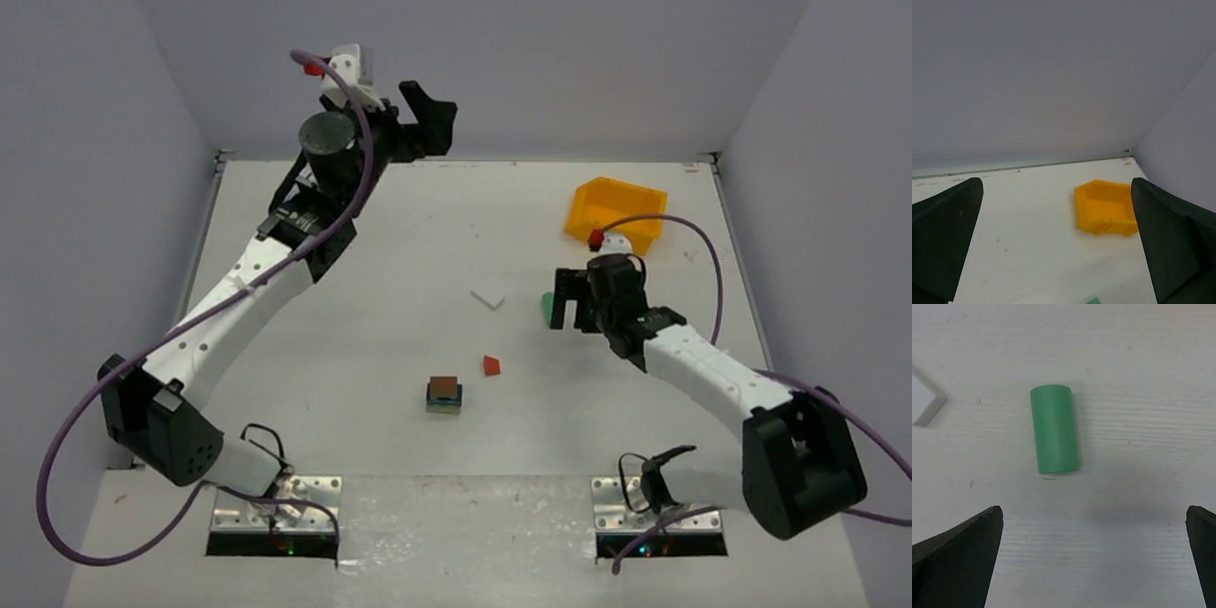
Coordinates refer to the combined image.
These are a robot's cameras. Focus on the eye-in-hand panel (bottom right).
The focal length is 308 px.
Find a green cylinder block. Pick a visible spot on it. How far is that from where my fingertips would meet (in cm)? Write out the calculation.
Where the fingertips would meet: at (1096, 506), depth ~ 14.9 cm
Green cylinder block: at (1054, 429), depth ~ 20.5 cm
Forward = object depth - fingertip depth = 20.5 - 14.9 = 5.6 cm
Right of the fingertips ~ -2.9 cm
Down from the fingertips ~ -4.5 cm
Distance = sqrt(forward**2 + right**2 + down**2) = sqrt(5.6**2 + (-2.9)**2 + (-4.5)**2) = 7.7 cm
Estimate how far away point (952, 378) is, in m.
0.237
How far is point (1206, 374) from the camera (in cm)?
21.7
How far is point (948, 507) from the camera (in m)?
0.241
